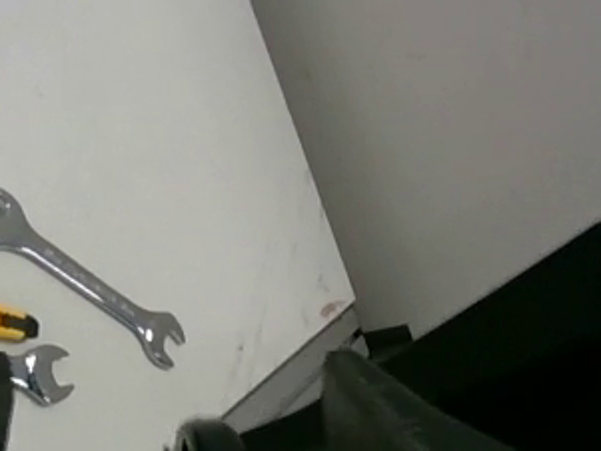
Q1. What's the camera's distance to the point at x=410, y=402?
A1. Looks like 0.115 metres.

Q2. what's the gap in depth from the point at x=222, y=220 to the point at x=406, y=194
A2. 0.194 metres, approximately.

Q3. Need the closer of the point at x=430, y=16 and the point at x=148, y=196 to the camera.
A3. I'd say the point at x=148, y=196.

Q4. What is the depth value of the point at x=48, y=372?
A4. About 0.400 metres.

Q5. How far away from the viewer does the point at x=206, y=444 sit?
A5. 0.123 metres or so.

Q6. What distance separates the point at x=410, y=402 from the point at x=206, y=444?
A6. It comes to 0.033 metres.

